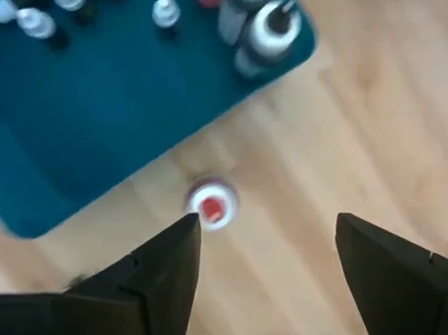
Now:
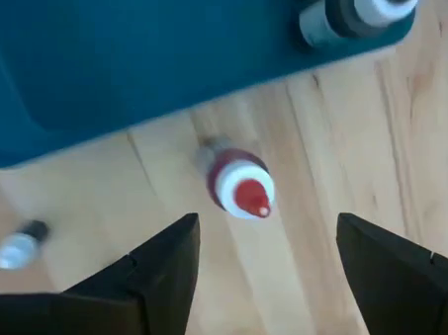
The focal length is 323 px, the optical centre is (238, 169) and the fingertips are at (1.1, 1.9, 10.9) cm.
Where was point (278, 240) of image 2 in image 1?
[284, 249]
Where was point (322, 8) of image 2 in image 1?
[244, 50]
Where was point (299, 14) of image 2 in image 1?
[234, 58]
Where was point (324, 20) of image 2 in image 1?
[249, 58]
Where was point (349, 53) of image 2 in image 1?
[275, 76]
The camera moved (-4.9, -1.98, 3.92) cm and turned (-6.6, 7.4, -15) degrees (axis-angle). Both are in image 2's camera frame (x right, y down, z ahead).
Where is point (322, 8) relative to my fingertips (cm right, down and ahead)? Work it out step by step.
Match in image 1: (244, 50)
Lens distortion: small
Corrected for the turn = (244, 50) rotated by (6.6, -7.4, 15) degrees = (239, 7)
Disparity in x = 239 - 322 = -83 px
Pixels from centre = 239 - 238 = 1 px
Depth = (focal length * move right - pixels from centre * move ahead) / disparity = (323 * (-4.9) - 1 * 3.92) / (-83) = (-1582.7 - 3.92) / (-83) = -1586.62 / (-83) = 19.1 cm
Right of the camera = (x - centre x) * depth / focal length = (322 - 238) * 19.1 / 323 = 5.0 cm
Down from the camera = (y - centre y) * depth / focal length = (8 - 169) * 19.1 / 323 = -9.5 cm
From the fingertips = (right, down, depth) - fingertips = (5.0, -9.5, 19.1) - (1.1, 1.9, 10.9) = (3.9, -11.4, 8.2) cm
Would closing now pinch that exact spot? no
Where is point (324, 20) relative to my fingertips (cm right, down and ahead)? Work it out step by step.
Match in image 1: (249, 58)
Lens distortion: small
Corrected for the turn = (249, 58) rotated by (6.6, -7.4, 15) degrees = (242, 17)
Disparity in x = 242 - 324 = -82 px
Pixels from centre = 242 - 238 = 4 px
Depth = (focal length * move right - pixels from centre * move ahead) / disparity = (323 * (-4.9) - 4 * 3.92) / (-82) = (-1582.7 - 15.68) / (-82) = -1598.38 / (-82) = 19.5 cm
Right of the camera ~ 5.3 cm
Down from the camera ~ -9.1 cm
From the fingertips = (right, down, depth) - fingertips = (5.3, -9.1, 19.5) - (1.1, 1.9, 10.9) = (4.2, -11.0, 8.6) cm
Would closing now pinch that exact spot? no
